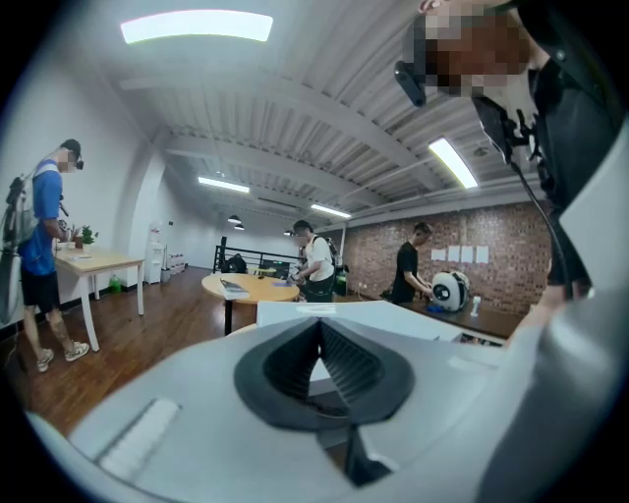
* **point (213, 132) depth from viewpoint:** 73.8 in
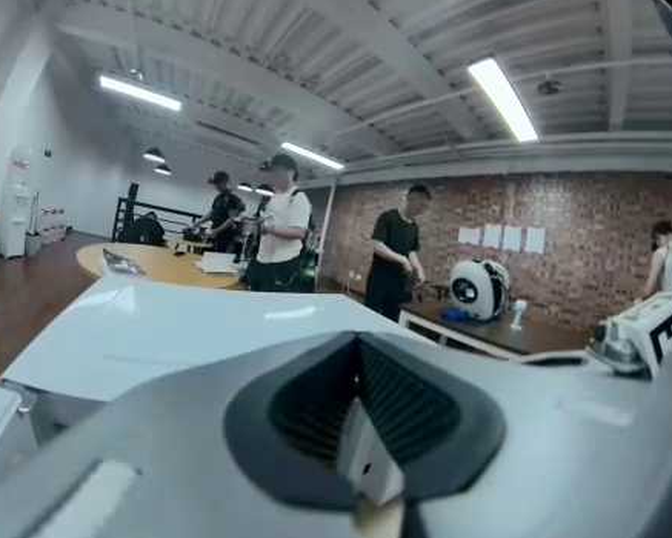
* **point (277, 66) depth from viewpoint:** 81.3 in
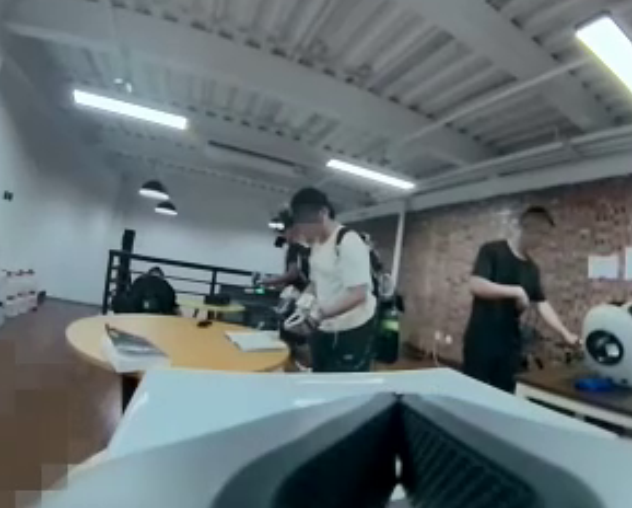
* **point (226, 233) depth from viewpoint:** 208.2 in
